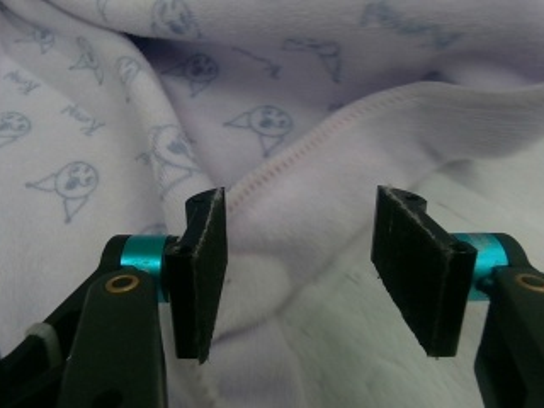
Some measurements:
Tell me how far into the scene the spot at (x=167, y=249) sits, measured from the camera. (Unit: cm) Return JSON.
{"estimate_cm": 7.3}
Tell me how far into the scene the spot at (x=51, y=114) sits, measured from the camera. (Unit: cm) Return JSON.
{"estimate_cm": 16.2}
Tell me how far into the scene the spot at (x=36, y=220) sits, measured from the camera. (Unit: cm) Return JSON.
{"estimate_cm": 12.0}
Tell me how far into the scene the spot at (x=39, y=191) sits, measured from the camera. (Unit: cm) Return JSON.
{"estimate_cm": 12.8}
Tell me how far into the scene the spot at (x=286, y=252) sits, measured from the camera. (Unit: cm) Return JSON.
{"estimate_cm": 10.1}
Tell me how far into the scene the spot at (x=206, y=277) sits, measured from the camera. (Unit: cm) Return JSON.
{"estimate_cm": 7.6}
